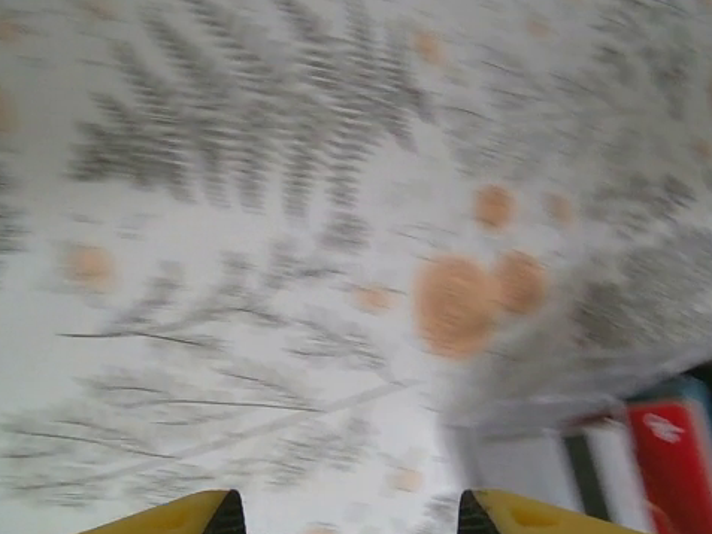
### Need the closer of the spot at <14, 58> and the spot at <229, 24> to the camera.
the spot at <14, 58>

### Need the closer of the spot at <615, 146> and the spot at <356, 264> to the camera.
the spot at <356, 264>

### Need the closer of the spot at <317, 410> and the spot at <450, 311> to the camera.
the spot at <317, 410>

